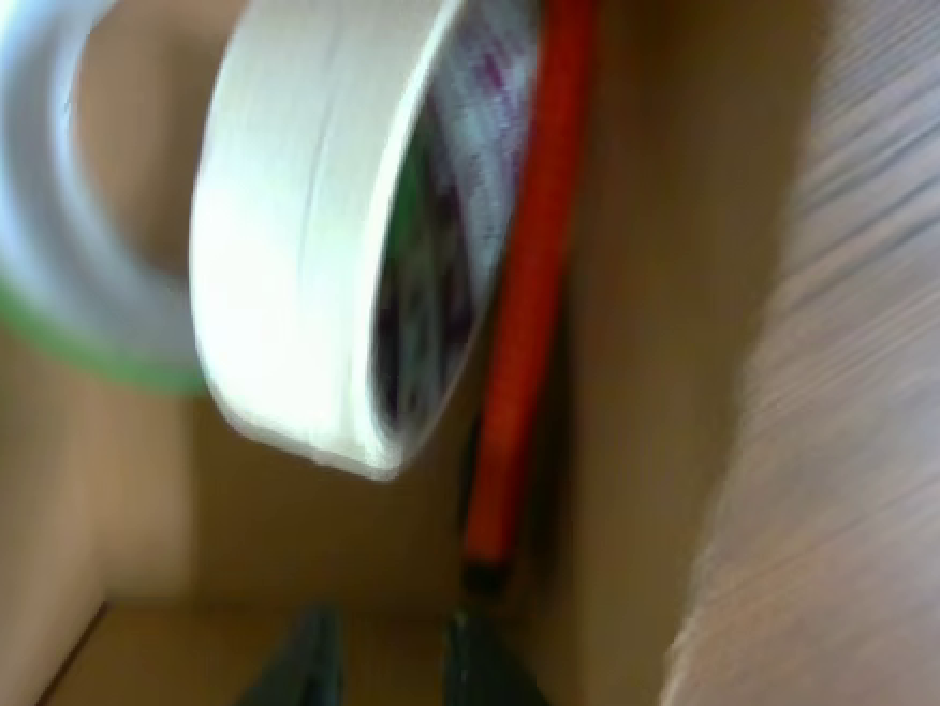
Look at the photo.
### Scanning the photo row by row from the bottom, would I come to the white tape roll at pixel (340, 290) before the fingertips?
no

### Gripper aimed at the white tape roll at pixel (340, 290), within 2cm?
no

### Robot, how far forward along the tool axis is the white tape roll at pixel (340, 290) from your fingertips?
21mm

